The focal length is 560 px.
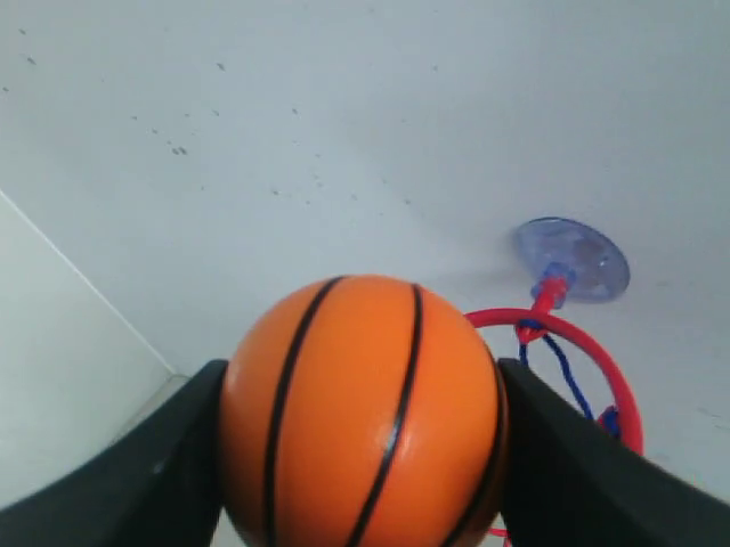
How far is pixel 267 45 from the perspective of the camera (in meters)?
0.23

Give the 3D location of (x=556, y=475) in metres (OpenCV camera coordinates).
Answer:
(0.029, 0.034, 0.086)

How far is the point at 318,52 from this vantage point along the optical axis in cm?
21.5

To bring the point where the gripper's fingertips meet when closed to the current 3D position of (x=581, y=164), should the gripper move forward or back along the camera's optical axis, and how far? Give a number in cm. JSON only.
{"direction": "forward", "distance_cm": 5.9}

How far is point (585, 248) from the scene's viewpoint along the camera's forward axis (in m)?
0.20

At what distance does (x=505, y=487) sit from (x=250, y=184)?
0.801ft

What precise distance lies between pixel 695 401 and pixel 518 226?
0.10m

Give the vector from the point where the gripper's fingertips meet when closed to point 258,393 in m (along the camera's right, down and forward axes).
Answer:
(-0.016, -0.009, -0.029)

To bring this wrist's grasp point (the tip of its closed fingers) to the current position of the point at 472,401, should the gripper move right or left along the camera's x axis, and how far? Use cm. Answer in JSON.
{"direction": "right", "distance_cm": 1.9}

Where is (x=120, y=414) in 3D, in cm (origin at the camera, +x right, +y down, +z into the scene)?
(-35.9, 24.3, 83.8)

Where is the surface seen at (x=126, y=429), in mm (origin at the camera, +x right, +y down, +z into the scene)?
(-350, 265, 837)

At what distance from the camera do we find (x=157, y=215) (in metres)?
0.45

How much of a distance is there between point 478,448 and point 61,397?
2.732 ft

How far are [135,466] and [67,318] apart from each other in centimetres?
81.0

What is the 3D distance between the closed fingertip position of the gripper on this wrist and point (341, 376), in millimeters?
34

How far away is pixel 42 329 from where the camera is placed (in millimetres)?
767

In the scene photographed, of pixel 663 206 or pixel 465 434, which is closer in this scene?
pixel 465 434

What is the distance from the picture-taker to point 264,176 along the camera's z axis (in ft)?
0.99

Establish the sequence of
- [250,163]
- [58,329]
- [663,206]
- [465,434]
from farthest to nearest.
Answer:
[58,329] > [250,163] > [663,206] > [465,434]

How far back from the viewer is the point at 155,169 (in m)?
0.39

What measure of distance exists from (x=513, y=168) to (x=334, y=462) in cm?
13.9

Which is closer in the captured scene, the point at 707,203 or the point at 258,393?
the point at 258,393

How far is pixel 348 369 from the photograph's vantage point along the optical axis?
0.09 meters

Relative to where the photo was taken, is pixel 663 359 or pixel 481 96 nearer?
pixel 481 96

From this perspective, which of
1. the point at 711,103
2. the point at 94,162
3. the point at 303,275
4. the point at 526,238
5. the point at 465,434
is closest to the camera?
the point at 465,434

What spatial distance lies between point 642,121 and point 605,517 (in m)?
0.12

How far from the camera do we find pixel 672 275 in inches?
7.41
